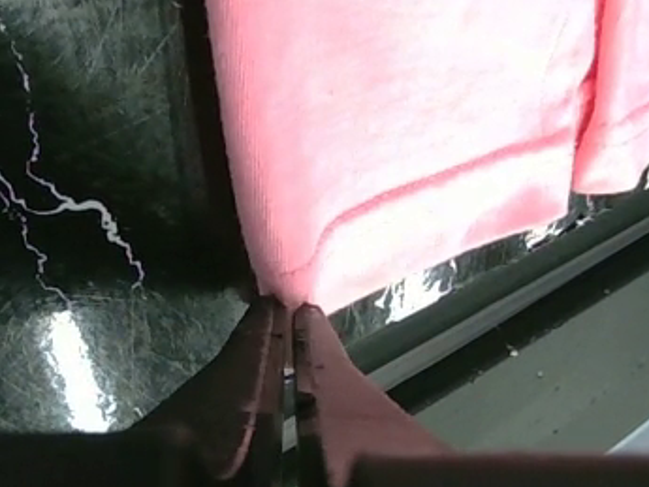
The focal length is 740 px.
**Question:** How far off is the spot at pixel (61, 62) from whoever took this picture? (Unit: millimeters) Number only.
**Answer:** 105

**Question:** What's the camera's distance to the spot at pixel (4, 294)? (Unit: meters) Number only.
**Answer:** 0.119

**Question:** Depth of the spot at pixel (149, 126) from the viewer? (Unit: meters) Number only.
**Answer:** 0.120

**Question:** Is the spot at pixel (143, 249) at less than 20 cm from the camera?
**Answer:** yes

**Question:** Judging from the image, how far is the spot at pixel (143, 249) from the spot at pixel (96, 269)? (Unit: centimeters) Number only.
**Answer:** 0.9

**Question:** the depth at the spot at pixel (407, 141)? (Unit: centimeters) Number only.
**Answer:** 14.9

